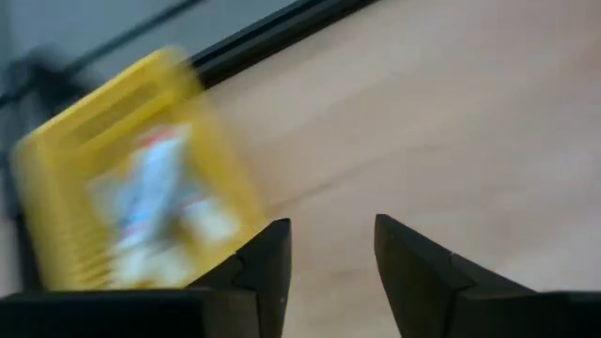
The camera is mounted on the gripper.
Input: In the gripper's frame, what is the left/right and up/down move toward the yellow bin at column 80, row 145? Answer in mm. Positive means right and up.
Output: -160, 4
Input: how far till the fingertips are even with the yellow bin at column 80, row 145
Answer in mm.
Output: 99
